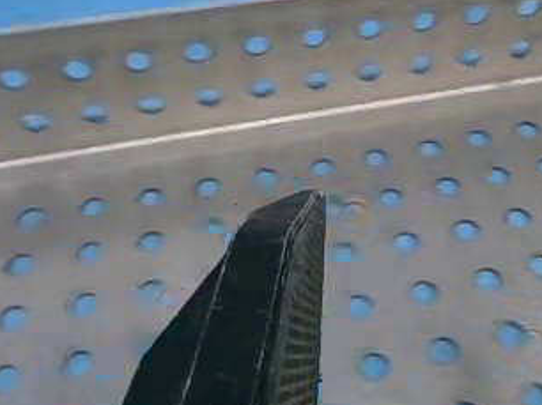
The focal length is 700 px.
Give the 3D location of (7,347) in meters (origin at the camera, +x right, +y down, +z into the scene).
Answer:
(-0.055, 0.031, 0.159)

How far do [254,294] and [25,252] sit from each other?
11.6 cm

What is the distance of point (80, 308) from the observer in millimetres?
164

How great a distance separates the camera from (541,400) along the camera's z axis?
13.7cm

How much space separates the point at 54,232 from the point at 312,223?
0.101m

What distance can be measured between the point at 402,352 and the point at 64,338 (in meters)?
0.073

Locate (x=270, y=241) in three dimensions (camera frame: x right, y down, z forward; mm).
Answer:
(0, 4, 81)

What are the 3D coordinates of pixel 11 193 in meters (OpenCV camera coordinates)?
(-0.066, -0.003, 0.188)

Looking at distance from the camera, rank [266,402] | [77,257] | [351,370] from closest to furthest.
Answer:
1. [266,402]
2. [351,370]
3. [77,257]

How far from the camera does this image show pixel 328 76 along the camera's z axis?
0.193 m

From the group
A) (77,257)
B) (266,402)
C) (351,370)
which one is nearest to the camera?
(266,402)

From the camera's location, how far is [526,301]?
15.3cm

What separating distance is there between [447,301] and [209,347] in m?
0.097

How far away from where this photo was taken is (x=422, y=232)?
169mm

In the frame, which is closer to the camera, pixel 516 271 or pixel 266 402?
pixel 266 402

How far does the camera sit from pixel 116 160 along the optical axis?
19.4 cm

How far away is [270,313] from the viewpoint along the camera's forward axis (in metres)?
0.071

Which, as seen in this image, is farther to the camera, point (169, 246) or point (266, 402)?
point (169, 246)

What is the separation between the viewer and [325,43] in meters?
0.186

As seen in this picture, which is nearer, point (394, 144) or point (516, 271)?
point (516, 271)

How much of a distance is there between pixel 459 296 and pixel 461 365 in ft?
0.057

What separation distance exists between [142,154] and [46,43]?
3.7 centimetres

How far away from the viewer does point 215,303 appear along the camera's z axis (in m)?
0.074
